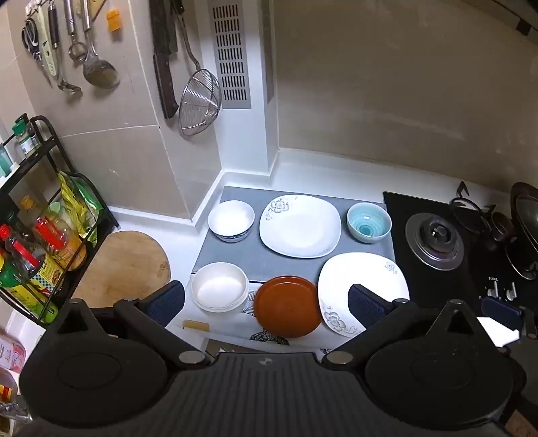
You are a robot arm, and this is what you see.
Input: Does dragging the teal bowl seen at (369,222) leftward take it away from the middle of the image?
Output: no
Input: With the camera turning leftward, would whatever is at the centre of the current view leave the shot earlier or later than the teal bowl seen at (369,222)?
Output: later
